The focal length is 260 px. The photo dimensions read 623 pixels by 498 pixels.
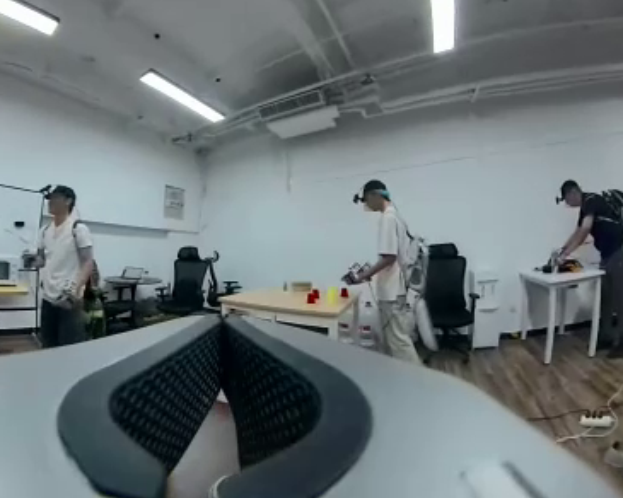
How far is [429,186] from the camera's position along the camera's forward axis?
3306 millimetres

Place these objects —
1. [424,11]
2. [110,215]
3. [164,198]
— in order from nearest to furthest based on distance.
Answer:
1. [424,11]
2. [110,215]
3. [164,198]

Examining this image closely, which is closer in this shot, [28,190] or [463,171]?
[28,190]

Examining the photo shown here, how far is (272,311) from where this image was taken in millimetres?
1985

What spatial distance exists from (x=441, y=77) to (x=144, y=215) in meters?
4.699

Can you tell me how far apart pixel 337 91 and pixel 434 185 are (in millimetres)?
1733

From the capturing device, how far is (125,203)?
9.943ft

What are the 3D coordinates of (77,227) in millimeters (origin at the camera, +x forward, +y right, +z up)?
(1306, -1594, 78)

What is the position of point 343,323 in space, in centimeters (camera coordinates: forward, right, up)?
(340.0, 42.4, -93.3)

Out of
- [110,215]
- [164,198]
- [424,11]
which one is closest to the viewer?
[424,11]

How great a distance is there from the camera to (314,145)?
3811mm

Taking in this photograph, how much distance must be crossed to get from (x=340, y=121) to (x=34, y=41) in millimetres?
4224

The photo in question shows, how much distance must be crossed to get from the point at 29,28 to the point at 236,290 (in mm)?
4456

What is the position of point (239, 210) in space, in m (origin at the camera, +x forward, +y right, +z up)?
(4.269, -1.208, 0.644)

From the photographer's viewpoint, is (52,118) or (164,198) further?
(164,198)

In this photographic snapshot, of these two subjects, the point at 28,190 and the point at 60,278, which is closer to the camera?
the point at 60,278

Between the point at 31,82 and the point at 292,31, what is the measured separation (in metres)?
3.298

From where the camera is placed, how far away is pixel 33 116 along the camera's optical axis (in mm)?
1576

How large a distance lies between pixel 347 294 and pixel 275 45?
2.866m

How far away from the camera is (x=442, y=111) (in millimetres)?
3167

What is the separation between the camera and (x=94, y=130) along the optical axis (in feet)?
7.895

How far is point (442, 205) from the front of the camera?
10.689ft

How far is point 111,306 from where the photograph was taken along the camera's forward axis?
2.447 metres
